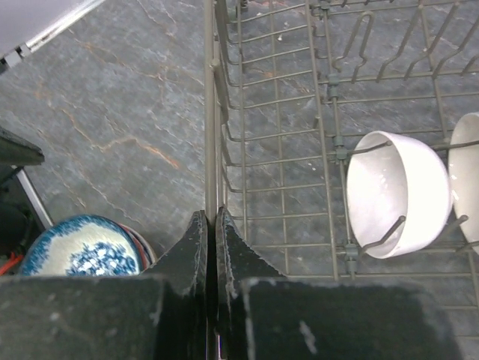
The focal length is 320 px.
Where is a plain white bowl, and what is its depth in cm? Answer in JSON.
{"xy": [397, 187], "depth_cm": 30.3}
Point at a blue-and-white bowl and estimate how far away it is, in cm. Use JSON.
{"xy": [84, 247], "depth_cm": 32.8}
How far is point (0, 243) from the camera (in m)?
0.356
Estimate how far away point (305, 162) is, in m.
0.380
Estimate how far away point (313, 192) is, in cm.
36.9
